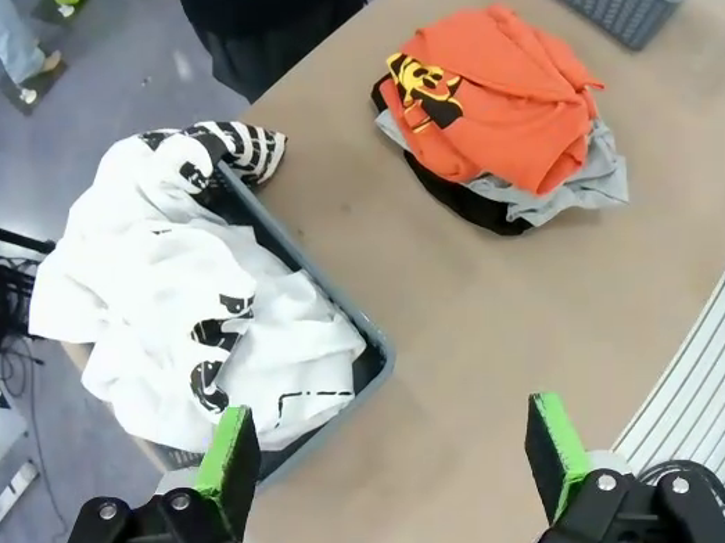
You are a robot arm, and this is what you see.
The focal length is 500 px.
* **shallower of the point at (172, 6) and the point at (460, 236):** the point at (460, 236)
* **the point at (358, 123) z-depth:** 23 in
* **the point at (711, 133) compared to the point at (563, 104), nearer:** the point at (563, 104)
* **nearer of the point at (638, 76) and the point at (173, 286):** the point at (173, 286)
